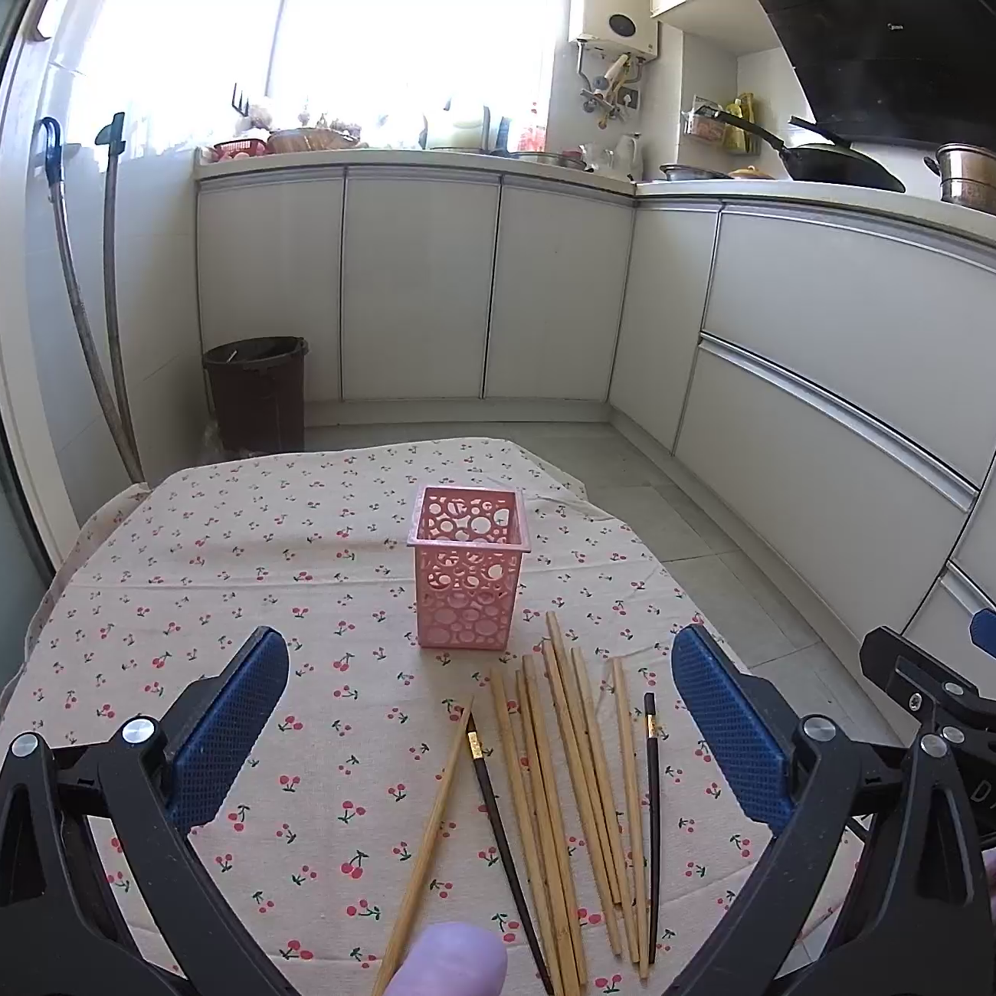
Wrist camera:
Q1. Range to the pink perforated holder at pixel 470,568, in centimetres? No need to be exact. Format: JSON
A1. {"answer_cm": 31}

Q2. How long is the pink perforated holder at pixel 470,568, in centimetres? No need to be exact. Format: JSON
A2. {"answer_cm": 13}

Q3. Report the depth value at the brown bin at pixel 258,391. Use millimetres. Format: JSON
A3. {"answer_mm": 929}

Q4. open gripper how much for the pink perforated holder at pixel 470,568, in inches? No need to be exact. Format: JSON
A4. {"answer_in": 3}

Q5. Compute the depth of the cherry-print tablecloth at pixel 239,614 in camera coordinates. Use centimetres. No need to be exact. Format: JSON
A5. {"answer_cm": 35}

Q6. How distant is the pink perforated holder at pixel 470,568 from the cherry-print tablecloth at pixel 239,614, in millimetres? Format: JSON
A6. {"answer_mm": 208}

